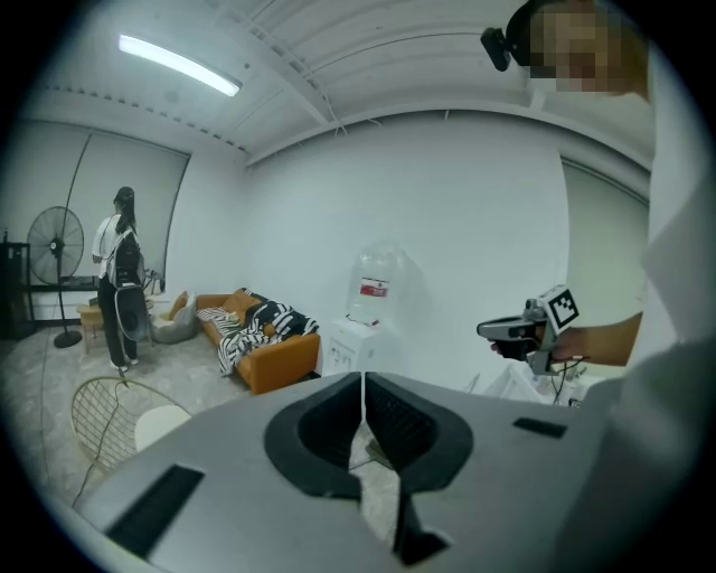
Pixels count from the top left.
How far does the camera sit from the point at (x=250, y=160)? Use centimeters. approximately 215.3cm
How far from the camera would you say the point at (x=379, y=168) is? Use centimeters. approximately 131.8cm
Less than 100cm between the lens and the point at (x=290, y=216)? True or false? false
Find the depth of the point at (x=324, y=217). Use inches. approximately 62.2in
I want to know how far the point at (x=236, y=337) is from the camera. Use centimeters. approximately 132.8cm
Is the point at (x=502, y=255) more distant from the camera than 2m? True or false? false
